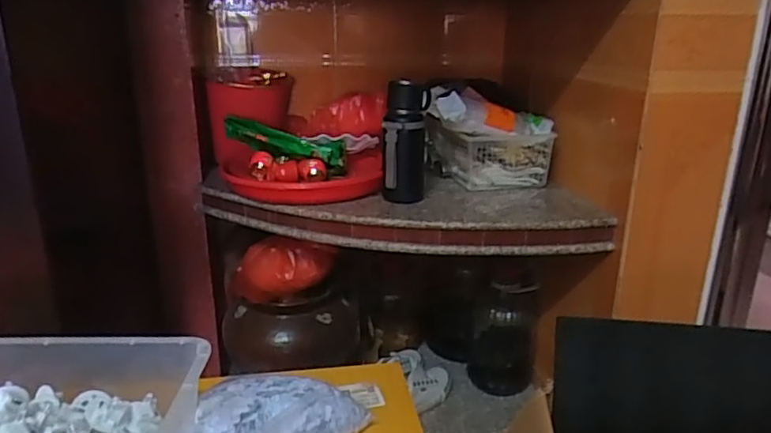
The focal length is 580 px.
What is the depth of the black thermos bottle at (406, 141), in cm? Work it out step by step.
Edge pixels: (409, 79), (400, 203)
Physical span: about 23.7 cm
Span in the image = sqrt((409 - 400)^2 + (203 - 79)^2) = 124 px
Depth = focal length * physical span / span in the image = 580 * 23.7 / 124 = 110.9 cm
